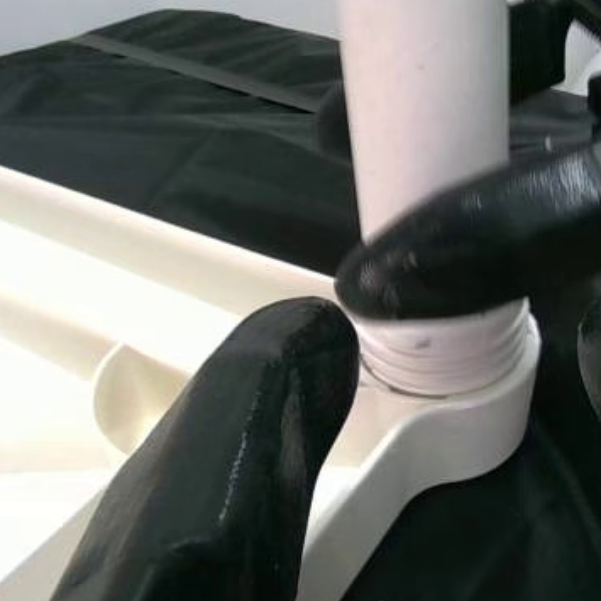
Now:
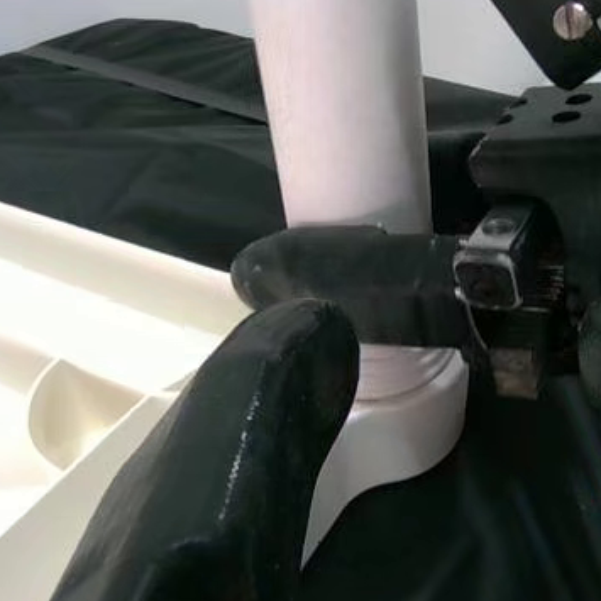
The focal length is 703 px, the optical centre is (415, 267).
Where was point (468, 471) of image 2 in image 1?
[527, 463]
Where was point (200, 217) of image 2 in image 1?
[249, 203]
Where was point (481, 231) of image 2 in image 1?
moved
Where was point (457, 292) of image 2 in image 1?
moved
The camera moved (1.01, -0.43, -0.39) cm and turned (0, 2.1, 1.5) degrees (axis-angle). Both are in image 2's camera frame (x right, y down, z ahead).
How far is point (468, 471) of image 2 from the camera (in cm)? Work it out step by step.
Same point in image 1: (527, 463)
Lens distortion: small
With the camera's turn undone = (527, 463) rotated by (0, -2.1, -1.5) degrees = (506, 459)
Disparity in x = 506 - 468 = 38 px
Pixels from centre = 506 - 415 = 91 px
Depth = (focal length * move right - pixels from centre * move ahead) / disparity = (703 * 1.01 - 91 * (-0.39)) / 38 = (710.03 - (-35.49)) / 38 = 745.52 / 38 = 19.6 cm
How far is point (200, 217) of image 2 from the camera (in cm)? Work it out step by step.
Same point in image 1: (249, 203)
Lens distortion: small
With the camera's turn undone = (249, 203) rotated by (0, -2.1, -1.5) degrees = (220, 207)
Disparity in x = 220 - 200 = 20 px
Pixels from centre = 220 - 415 = -195 px
Depth = (focal length * move right - pixels from centre * move ahead) / disparity = (703 * 1.01 - (-195) * (-0.39)) / 20 = (710.03 - 76.05) / 20 = 633.98 / 20 = 31.7 cm
